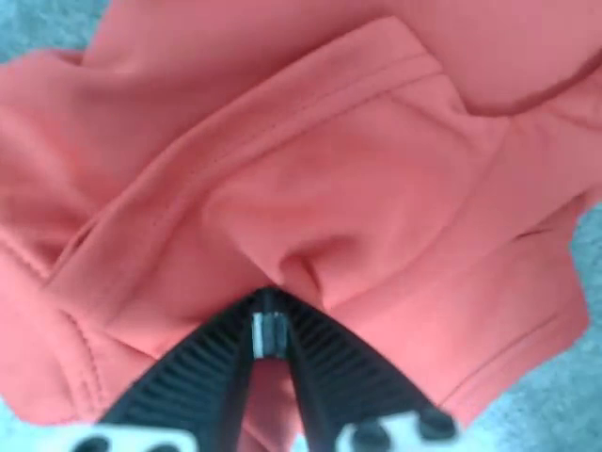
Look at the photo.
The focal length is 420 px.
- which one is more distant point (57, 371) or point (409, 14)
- point (57, 371)
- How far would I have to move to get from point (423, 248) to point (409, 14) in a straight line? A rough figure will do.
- 7 centimeters
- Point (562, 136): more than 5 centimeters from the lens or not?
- yep
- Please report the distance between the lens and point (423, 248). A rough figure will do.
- 13 centimeters
